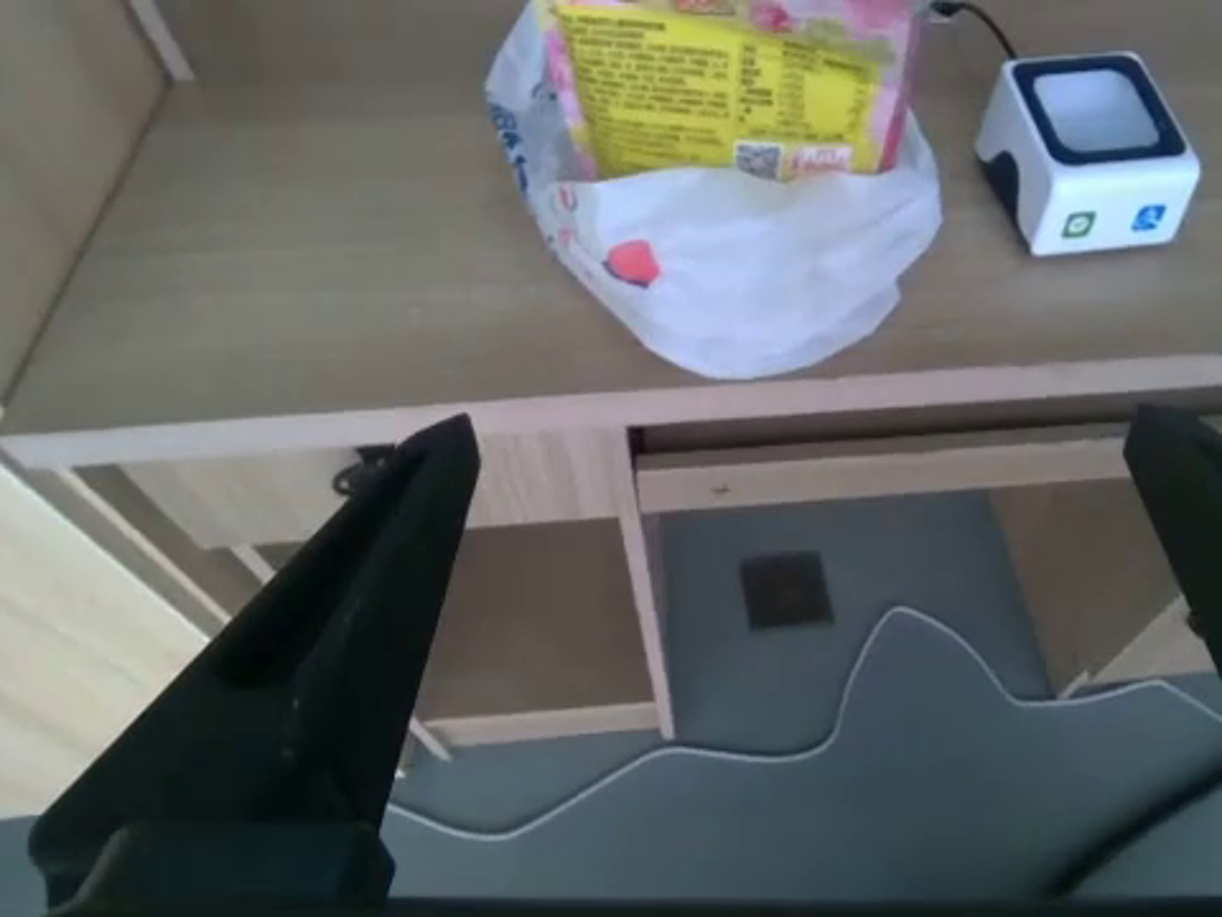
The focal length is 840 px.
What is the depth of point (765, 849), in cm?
95.2
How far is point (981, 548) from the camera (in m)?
1.149
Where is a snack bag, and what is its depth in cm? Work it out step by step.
Pixel: (752, 85)
Opposite edges: (556, 90), (905, 90)
Size in the image = 905 - 556 = 349 px
Real size: about 16.7 cm
Distance from the camera = focal length * real size / size in the image = 840 * 16.7 / 349 = 40.2 cm
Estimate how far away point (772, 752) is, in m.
1.010
